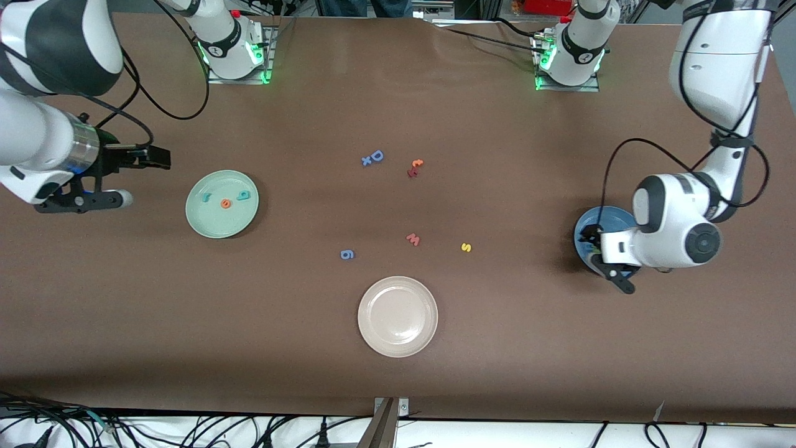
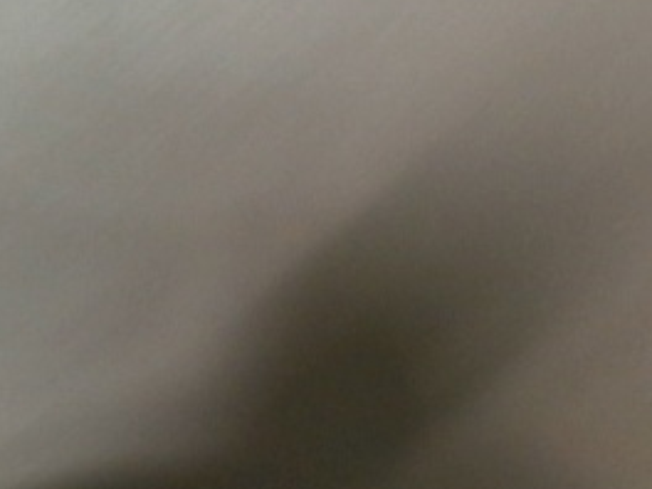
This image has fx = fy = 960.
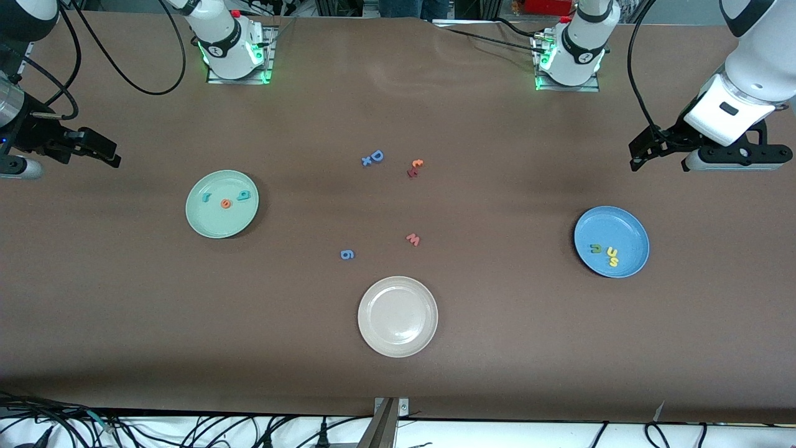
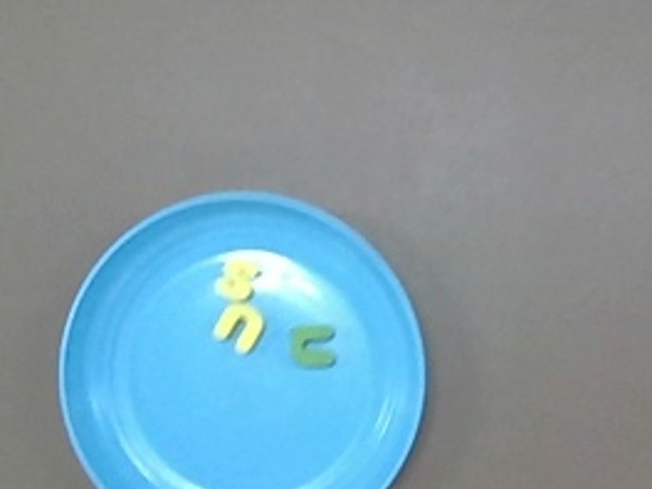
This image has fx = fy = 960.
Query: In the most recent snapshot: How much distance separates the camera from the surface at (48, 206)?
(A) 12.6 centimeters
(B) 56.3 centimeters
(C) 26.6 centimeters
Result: B
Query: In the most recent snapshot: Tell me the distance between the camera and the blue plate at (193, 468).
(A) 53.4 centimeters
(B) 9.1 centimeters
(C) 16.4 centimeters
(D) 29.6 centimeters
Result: A
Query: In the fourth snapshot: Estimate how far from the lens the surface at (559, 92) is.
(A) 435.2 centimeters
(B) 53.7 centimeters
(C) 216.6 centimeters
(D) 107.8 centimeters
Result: B
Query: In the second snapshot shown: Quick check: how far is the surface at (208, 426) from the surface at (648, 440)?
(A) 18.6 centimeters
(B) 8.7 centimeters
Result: B
